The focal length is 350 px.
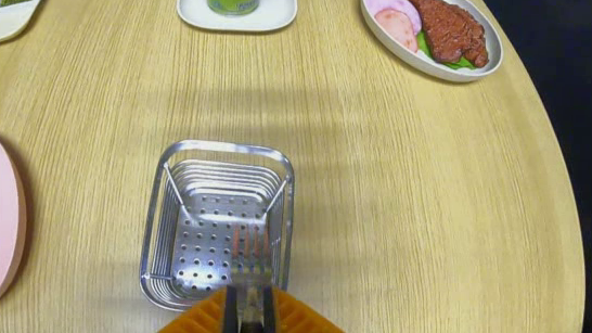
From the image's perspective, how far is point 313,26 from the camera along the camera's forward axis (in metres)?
0.38

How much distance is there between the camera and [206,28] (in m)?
0.36

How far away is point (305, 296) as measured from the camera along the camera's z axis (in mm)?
258

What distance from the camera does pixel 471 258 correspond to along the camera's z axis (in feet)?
0.96

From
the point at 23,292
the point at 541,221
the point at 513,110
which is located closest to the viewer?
the point at 23,292

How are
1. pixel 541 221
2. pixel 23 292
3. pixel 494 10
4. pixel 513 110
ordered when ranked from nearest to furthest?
pixel 23 292
pixel 541 221
pixel 513 110
pixel 494 10

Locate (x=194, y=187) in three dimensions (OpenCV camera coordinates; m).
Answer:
(-0.077, 0.019, 0.263)

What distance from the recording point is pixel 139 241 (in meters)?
0.26

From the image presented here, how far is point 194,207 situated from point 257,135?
9.5 centimetres

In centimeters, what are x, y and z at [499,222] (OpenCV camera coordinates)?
(20.7, 6.7, 31.4)

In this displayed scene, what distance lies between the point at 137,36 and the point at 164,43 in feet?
0.12

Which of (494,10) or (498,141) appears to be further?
(494,10)

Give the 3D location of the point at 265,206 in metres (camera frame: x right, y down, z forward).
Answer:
(-0.024, 0.036, 0.274)

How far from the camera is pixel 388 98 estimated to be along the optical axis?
35.2 centimetres

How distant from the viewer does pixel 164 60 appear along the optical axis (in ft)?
1.09

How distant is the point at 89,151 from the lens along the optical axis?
0.28 m

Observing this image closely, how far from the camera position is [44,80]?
0.30 meters

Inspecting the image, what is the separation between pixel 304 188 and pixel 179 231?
0.11 meters

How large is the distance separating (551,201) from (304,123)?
0.31 meters

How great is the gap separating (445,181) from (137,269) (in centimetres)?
28.6

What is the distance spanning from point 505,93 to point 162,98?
40.6 centimetres

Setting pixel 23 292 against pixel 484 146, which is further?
pixel 484 146
